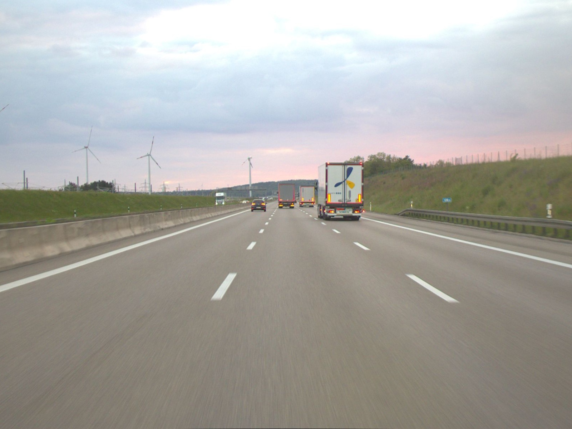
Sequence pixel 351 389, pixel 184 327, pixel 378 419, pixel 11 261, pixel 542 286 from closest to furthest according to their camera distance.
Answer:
pixel 378 419
pixel 351 389
pixel 184 327
pixel 542 286
pixel 11 261

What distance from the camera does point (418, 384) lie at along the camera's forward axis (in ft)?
32.8

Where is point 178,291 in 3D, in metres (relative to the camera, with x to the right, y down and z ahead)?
(-1.73, 1.23, 19.77)

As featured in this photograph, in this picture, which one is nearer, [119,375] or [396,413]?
[396,413]

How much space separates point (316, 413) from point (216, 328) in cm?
565

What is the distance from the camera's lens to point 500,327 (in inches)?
573

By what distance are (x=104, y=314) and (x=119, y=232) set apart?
25.5 meters

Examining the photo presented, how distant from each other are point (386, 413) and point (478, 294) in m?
11.1

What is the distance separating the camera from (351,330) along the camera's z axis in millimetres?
14050

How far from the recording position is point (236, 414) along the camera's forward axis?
8.52 meters

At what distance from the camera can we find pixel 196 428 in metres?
8.00

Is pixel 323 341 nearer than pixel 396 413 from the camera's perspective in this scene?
No

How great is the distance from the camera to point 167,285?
20907mm

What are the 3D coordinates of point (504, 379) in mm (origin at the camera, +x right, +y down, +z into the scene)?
(1831, 1374, 10268)

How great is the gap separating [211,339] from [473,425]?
5.30 metres

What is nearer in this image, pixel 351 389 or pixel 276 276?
pixel 351 389

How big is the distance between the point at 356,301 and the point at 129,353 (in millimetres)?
6711

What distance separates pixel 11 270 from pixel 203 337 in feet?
40.8

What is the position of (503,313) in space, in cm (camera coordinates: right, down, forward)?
(290, 131, 1635)

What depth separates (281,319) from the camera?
50.4 ft

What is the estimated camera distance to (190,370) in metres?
10.7

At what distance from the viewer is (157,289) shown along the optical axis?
20.0 metres

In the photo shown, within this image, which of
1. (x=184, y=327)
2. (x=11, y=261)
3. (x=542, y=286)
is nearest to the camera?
(x=184, y=327)
